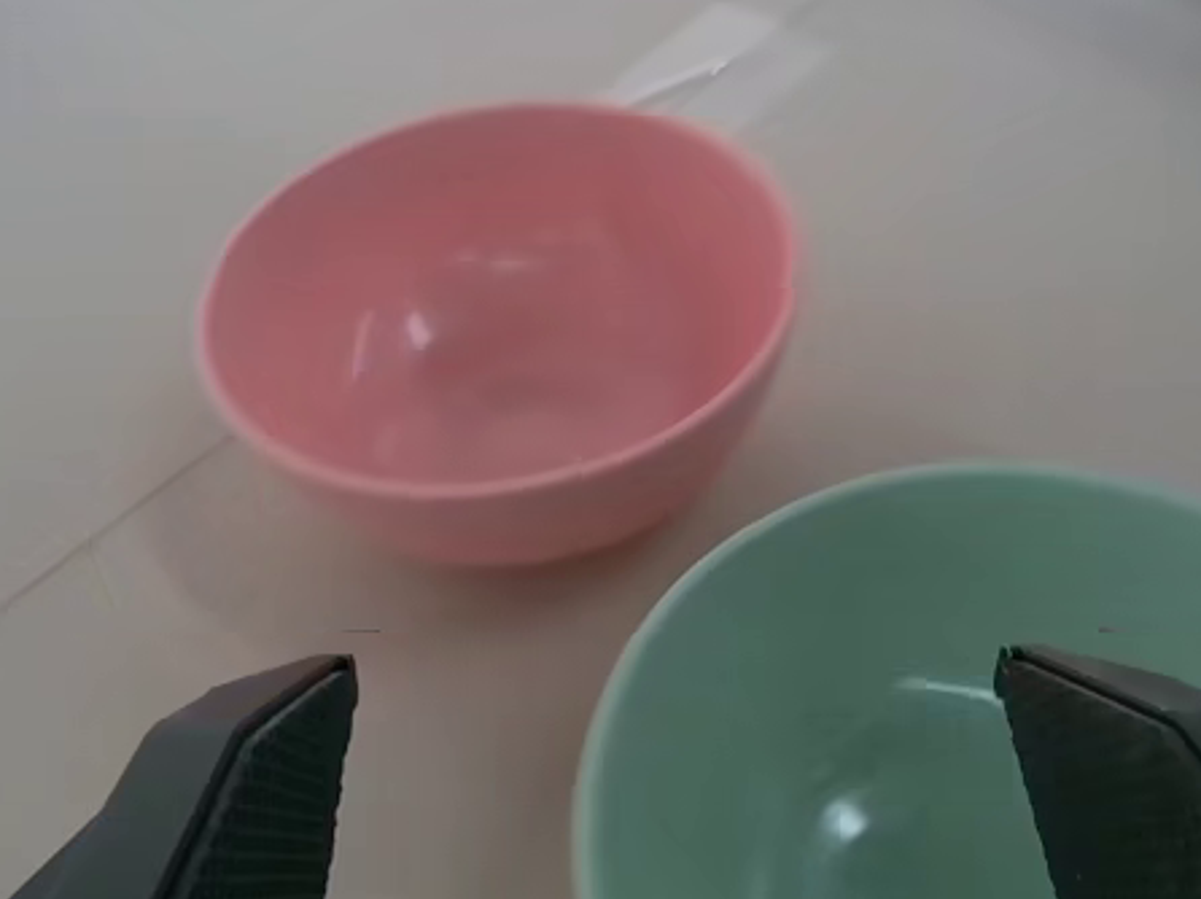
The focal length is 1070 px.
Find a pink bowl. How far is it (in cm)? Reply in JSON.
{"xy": [502, 321], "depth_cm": 29.5}
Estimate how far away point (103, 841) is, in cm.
6.6
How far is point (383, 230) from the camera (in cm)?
28.3
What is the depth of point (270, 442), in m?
0.213
